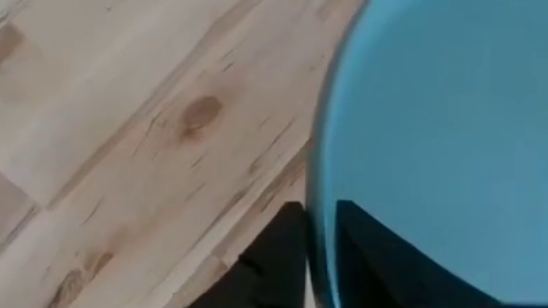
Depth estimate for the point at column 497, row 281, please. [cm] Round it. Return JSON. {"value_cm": 15}
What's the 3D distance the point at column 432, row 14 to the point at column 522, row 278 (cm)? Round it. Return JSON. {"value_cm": 9}
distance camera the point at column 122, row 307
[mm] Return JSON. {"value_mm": 272}
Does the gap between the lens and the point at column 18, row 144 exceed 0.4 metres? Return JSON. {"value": false}
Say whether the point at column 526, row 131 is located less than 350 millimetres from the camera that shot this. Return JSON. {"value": true}
